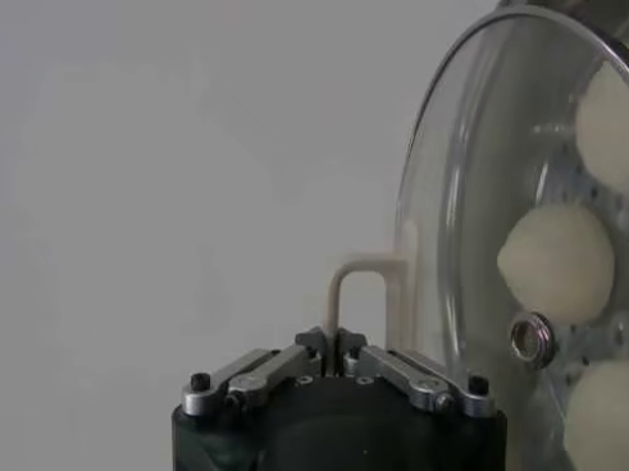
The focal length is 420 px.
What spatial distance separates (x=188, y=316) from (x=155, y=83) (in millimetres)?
281

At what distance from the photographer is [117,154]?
495 millimetres

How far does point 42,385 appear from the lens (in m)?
0.503

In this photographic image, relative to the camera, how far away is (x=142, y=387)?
1.671ft

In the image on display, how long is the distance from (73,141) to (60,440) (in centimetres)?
36.7

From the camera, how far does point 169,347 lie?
0.509m

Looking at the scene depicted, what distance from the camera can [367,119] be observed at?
513 mm

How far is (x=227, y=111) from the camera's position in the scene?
49.9 cm

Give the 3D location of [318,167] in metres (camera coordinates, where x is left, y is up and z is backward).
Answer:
(-0.004, 0.082, -0.509)

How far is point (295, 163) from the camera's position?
1.663 ft

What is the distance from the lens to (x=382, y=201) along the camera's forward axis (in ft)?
1.699

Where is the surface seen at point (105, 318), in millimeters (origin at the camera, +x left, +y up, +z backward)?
(254, -100, -503)

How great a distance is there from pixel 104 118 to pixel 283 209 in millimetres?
238

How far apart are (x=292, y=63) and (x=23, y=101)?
1.054 ft

